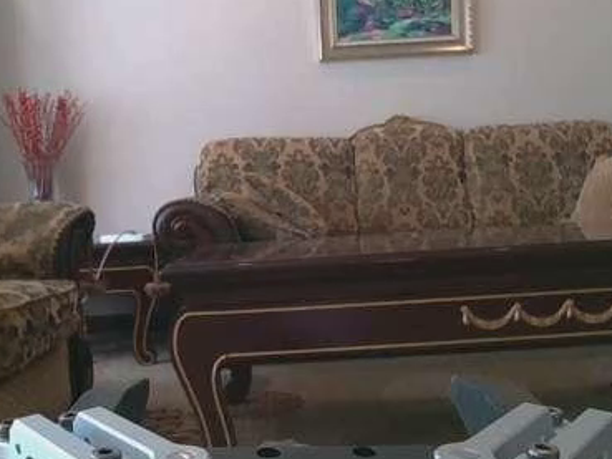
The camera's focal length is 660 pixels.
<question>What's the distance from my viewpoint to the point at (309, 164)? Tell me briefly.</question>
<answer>3.03 metres.</answer>
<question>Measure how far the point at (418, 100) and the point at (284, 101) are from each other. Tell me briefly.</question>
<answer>Roughly 0.68 metres in a straight line.</answer>
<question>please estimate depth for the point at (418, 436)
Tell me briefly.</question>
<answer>About 1.67 metres from the camera.</answer>
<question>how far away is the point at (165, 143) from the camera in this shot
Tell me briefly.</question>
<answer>3.28 metres or so.</answer>
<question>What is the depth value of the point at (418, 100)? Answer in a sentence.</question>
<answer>The camera is 3.35 metres from the point at (418, 100).</answer>
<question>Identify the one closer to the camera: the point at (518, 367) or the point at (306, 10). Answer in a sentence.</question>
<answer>I'd say the point at (518, 367).</answer>
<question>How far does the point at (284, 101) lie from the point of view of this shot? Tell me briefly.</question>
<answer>Maybe 3.31 metres.</answer>
